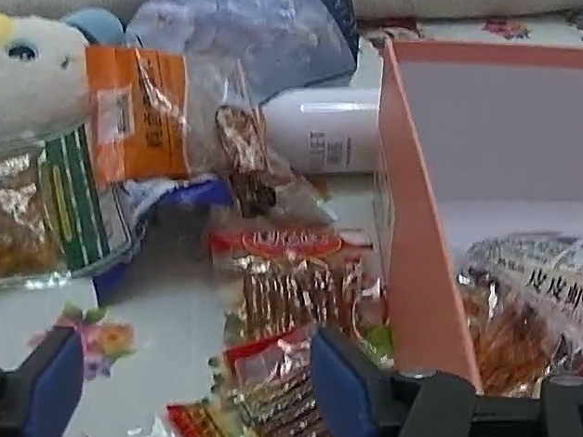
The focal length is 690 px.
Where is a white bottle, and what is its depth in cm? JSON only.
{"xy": [316, 128], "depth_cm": 44.7}
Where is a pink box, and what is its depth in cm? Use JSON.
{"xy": [497, 141], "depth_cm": 41.7}
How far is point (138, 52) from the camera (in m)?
0.43
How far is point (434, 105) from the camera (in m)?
0.41
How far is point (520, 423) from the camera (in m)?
0.08
